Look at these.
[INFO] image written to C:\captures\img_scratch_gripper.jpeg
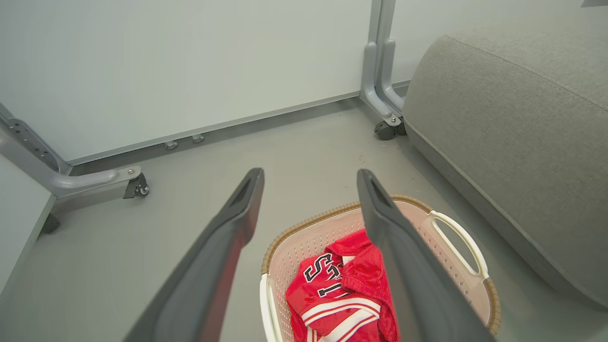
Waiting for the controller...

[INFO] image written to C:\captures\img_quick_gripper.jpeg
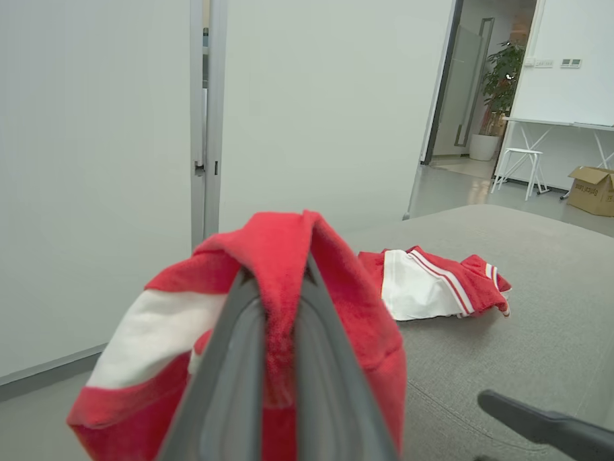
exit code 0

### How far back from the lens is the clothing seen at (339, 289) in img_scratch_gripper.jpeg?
15.4in

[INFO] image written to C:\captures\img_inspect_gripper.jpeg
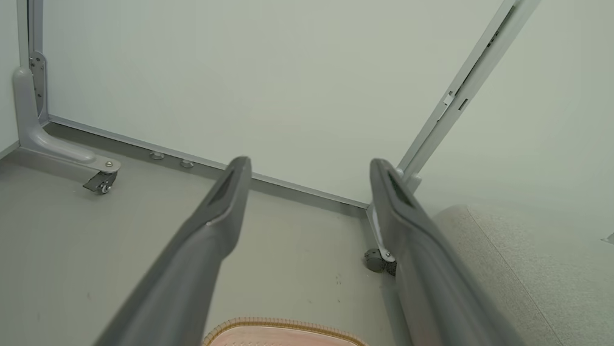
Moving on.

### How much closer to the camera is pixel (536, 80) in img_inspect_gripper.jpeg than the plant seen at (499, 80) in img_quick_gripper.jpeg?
145.0in

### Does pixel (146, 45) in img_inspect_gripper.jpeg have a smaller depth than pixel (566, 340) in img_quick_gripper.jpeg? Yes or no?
no

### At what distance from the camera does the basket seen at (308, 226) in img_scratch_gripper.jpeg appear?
15.2in

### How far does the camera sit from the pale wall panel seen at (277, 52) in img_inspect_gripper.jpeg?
26.9in

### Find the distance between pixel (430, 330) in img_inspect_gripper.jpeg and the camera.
2.5in

